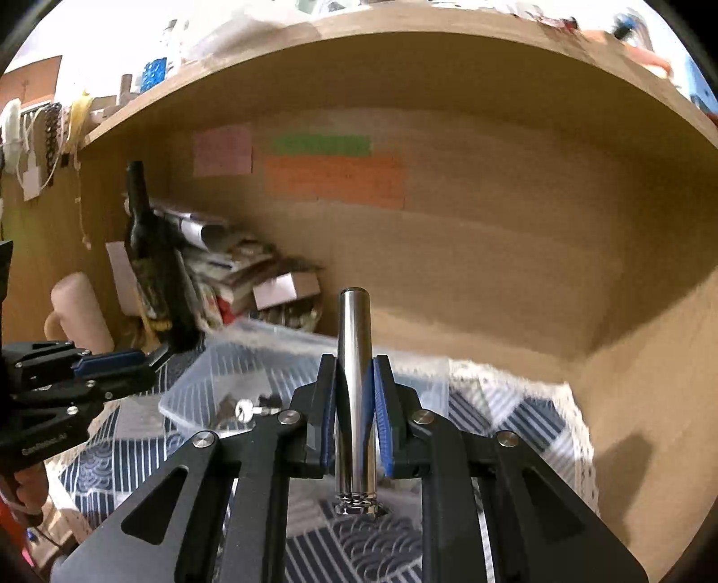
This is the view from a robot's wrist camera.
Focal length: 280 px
The spot at 487,291 is at a depth of 13.1 inches.
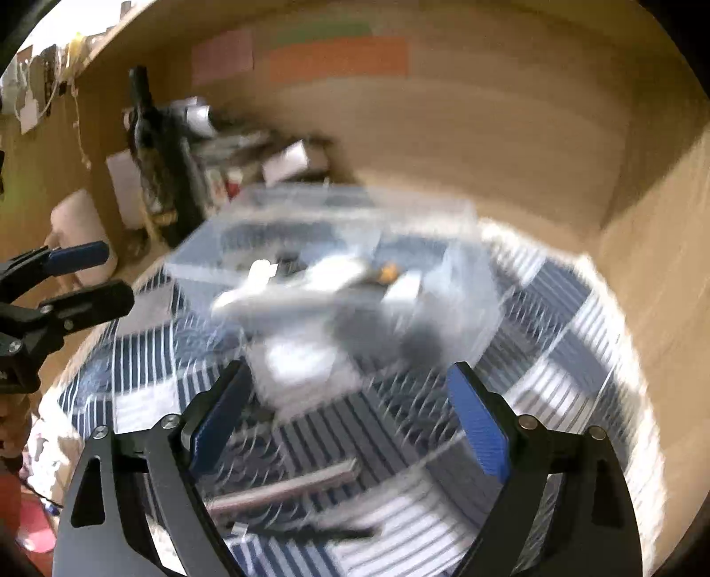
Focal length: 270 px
The spot at 508,219 is at a depth of 13.3 inches.
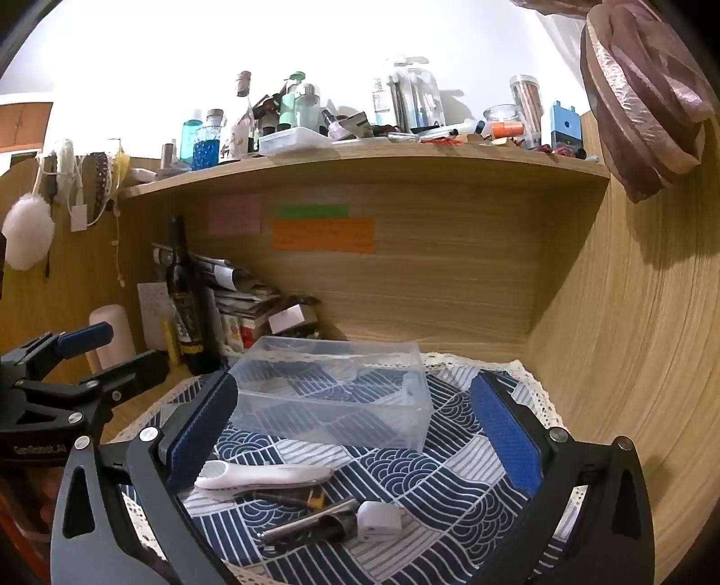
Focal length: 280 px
The spot at 431,362 is at a depth of 18.8 inches.
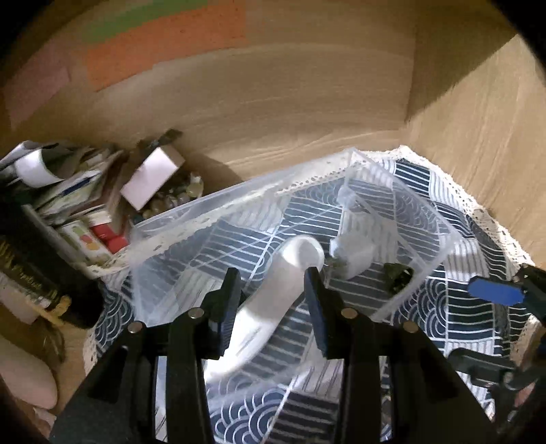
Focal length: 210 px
The spot at 386,219 is at a depth of 9.7 inches.
